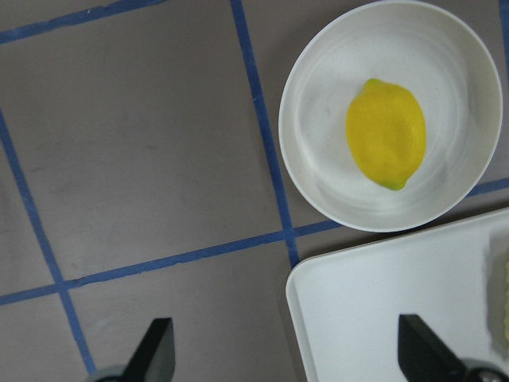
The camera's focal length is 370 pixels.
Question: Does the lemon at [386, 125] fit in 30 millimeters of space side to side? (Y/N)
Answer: N

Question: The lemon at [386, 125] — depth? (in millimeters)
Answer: approx. 290 millimeters

